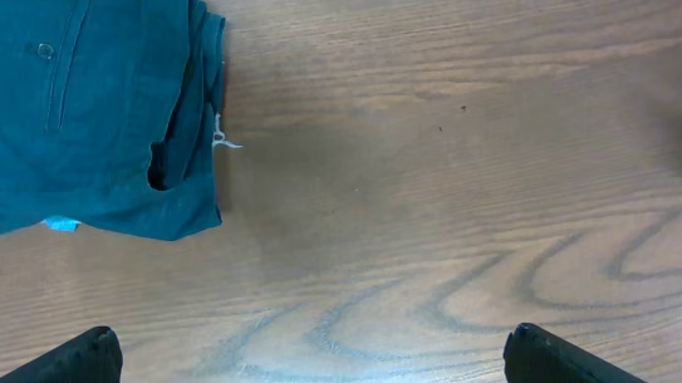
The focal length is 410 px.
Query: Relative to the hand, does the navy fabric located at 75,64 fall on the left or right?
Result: For the navy fabric located at 75,64, it's left.
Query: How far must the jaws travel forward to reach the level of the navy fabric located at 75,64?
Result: Close to 30.4 centimeters.
